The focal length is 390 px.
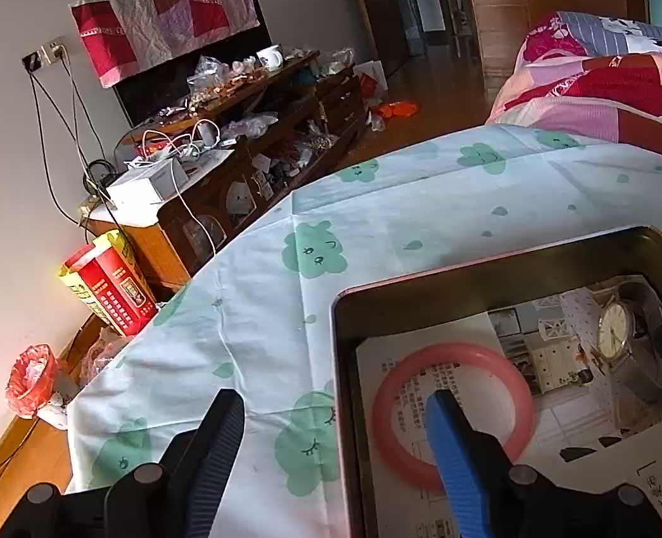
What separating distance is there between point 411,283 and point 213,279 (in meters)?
0.170

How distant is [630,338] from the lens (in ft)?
0.473

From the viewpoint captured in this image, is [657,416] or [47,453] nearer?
[657,416]

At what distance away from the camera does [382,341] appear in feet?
0.708

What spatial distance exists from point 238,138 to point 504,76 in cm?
235.4

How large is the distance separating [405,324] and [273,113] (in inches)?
59.38

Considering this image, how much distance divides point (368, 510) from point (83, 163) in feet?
4.780

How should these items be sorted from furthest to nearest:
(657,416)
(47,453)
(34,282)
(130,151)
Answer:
(130,151)
(34,282)
(47,453)
(657,416)

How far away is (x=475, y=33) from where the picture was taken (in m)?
2.486

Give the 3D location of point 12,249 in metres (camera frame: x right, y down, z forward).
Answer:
(-1.067, -0.087, 0.984)

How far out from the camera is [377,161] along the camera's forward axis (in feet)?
1.244

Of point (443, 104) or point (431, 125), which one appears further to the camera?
point (443, 104)

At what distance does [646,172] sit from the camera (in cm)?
26.1

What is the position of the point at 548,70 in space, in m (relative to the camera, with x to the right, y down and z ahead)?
(0.531, -0.501, 0.764)

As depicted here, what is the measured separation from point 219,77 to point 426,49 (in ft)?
10.859

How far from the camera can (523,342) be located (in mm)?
194

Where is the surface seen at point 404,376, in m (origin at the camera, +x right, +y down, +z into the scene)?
(0.038, 0.055, 0.195)

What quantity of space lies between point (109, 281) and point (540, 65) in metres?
1.411

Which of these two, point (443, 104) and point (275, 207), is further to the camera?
point (443, 104)

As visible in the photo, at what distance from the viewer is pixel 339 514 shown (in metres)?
0.150

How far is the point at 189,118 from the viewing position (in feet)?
3.934

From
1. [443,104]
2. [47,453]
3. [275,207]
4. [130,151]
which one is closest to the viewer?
[275,207]

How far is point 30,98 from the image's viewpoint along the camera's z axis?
3.061 feet
